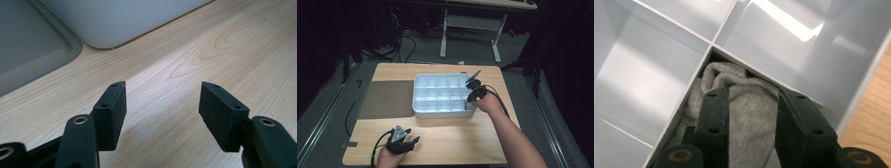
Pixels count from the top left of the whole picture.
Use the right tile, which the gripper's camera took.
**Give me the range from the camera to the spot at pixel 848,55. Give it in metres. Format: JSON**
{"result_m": 0.138}

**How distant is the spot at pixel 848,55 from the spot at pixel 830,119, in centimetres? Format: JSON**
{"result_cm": 3.7}

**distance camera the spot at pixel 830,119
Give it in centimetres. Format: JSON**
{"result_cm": 11.9}

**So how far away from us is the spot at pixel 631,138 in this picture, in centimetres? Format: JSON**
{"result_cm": 17.5}

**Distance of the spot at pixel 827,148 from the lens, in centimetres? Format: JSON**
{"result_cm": 7.3}

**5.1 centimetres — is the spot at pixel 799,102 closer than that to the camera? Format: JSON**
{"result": false}

